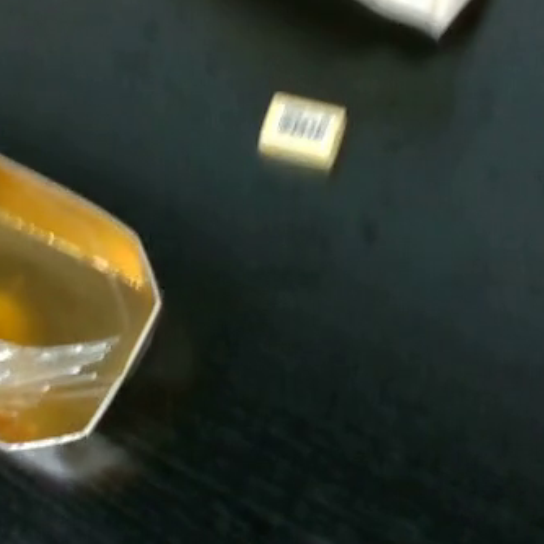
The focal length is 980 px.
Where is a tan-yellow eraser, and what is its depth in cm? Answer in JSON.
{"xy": [302, 131], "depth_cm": 43.8}
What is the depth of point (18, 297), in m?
0.429
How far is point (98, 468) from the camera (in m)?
0.405
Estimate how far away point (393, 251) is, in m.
0.420
